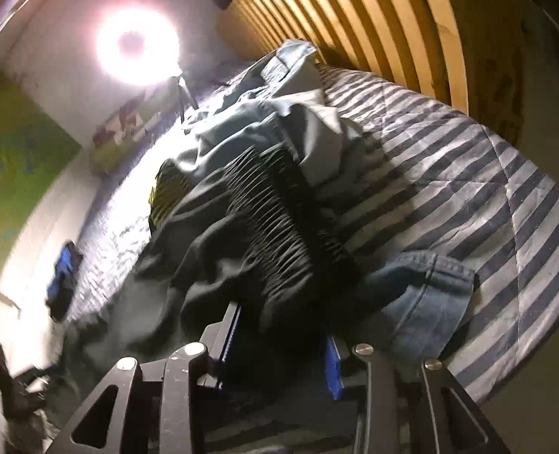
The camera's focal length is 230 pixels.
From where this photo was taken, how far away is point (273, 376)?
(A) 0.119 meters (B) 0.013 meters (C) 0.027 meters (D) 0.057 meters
A
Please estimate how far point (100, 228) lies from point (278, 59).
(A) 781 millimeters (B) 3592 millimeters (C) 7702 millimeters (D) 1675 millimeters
A
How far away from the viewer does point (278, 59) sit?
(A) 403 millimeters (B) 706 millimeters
A
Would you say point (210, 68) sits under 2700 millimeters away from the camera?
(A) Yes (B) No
A
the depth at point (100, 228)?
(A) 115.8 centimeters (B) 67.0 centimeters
B
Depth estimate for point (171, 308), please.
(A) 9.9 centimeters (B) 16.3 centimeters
B
